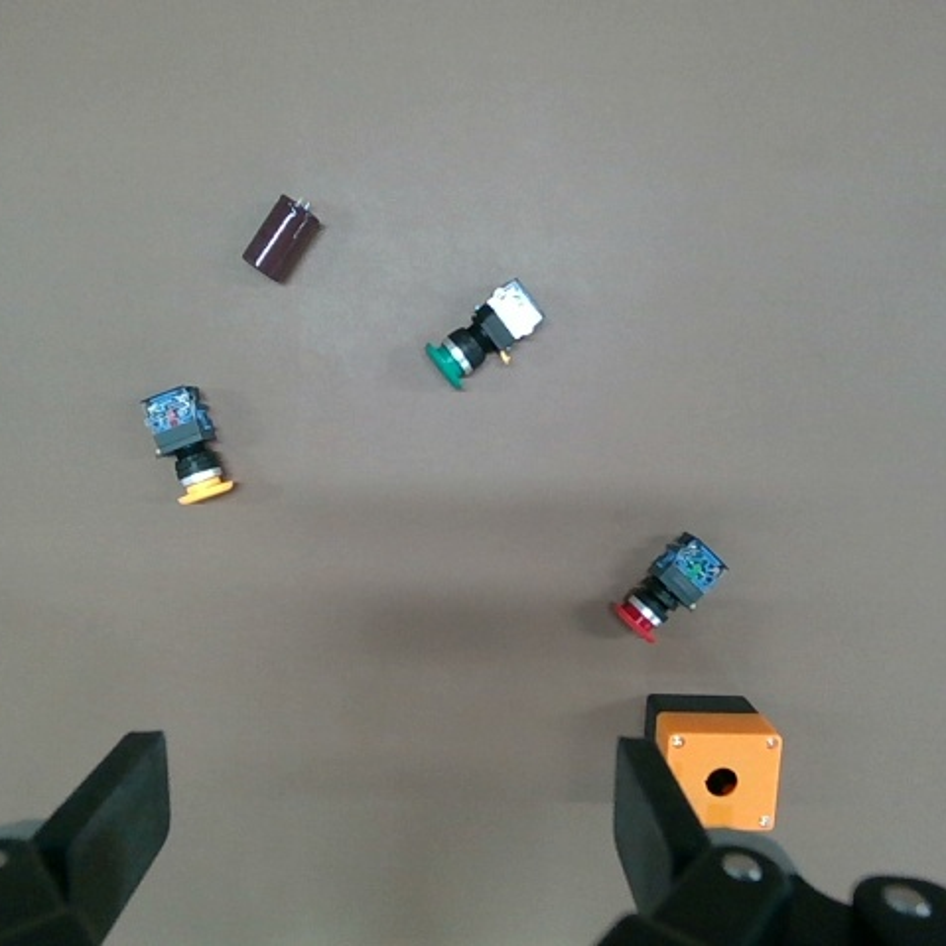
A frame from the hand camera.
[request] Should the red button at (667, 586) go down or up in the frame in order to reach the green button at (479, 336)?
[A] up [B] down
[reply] [A] up
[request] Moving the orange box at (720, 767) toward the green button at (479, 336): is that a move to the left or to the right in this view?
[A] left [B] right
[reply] [A] left
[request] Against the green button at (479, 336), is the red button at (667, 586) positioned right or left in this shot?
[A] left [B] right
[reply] [B] right
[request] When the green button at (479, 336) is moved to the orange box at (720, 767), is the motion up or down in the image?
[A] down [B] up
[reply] [A] down
